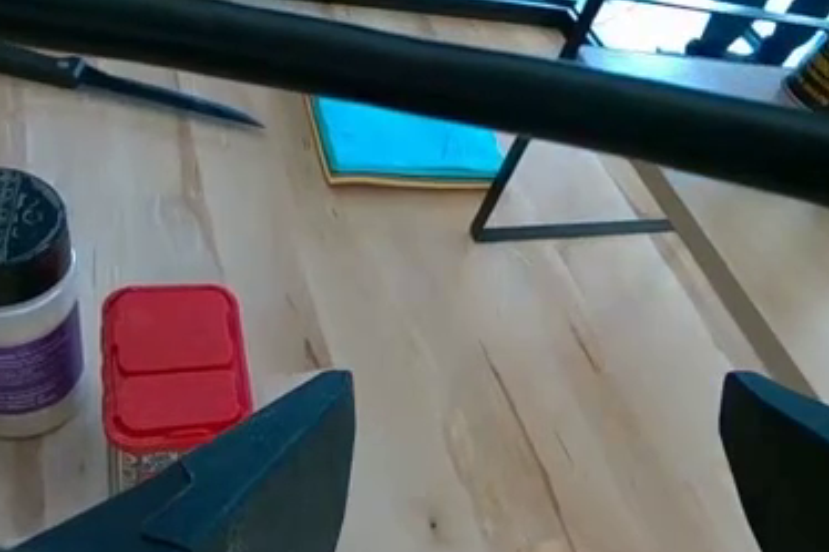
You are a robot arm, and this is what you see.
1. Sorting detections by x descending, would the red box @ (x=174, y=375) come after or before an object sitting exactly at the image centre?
After.
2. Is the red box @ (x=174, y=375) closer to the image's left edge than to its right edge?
Yes.
